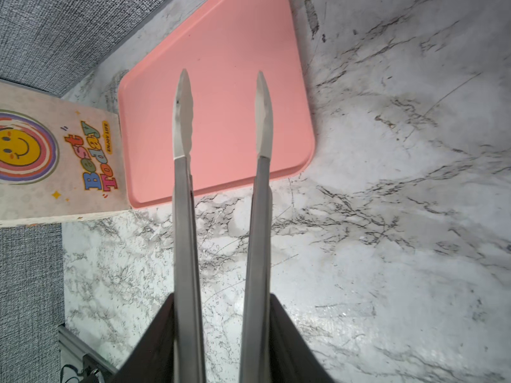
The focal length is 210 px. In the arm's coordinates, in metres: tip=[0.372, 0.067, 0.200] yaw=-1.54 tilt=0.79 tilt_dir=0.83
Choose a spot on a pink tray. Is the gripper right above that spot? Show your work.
Pink tray: pixel (236, 39)
Where the gripper would land: (221, 306)
Offset right in the picture ≈ -0.099 m, ignoring height (the point only appears right of the landing spot because of the viewpoint)
Offset up in the picture ≈ 0.255 m
Picture right, in the arm's axes = (cos(yaw), sin(yaw)) = (cos(-1.54), sin(-1.54)) = (0.031, -1.000)
Picture up, in the arm's axes = (-sin(yaw), cos(yaw)) = (1.000, 0.031)
Move = offset right * picture right + offset up * picture up = -0.099 * (0.031, -1.000) + 0.255 * (1.000, 0.031) = (0.252, 0.107) m
Goal = tip + move = (0.372, 0.067) + (0.252, 0.107) = (0.624, 0.174) m
Distance to move = sqrt(0.252^2 + 0.107^2) = 0.274 m
Lined up (within 0.02 m)? 0.274 >= 0.02, so no
